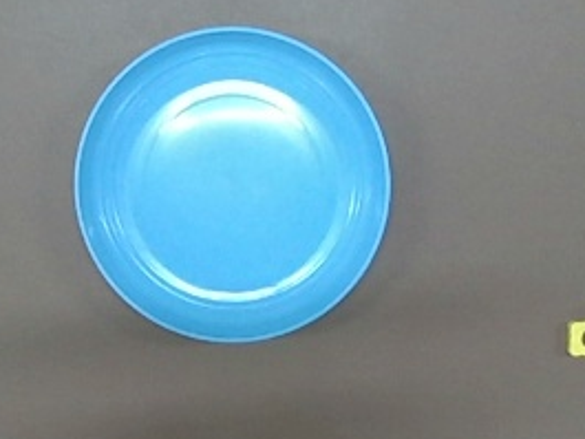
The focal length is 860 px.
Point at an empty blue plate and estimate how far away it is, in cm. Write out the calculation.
Location: (230, 184)
Opposite edges: (73, 185), (389, 185)
Apparent span = 389 − 73 = 316 px
Real span ≈ 19.8 cm
Depth = focal length × real span ÷ apparent span = 860 × 19.8 ÷ 316 = 53.9 cm
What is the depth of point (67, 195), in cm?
55.6
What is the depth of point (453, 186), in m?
0.56
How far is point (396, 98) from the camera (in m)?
0.55
